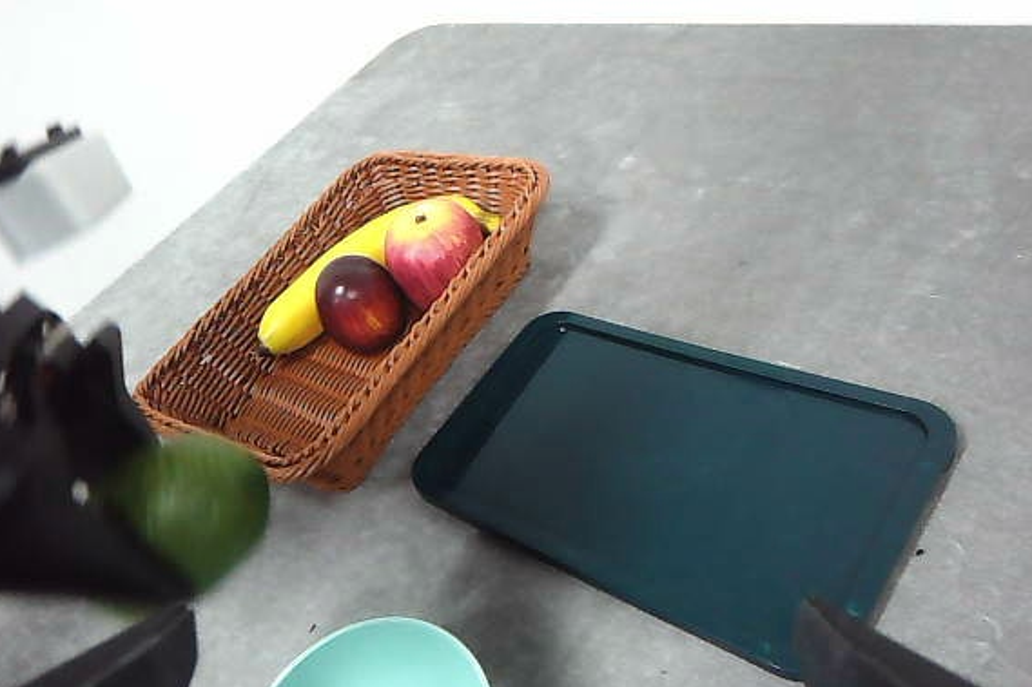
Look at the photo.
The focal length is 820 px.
The banana would fall on which page of a book spread, left or right, if the image is printed as-is?
Answer:
left
Which border of the frame, right or left, lies furthest from the banana?
Answer:
right
When carrying the red apple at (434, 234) past obstacles, does the arm need less clearance than with the dark tray at (720, 488)?
Answer:
yes
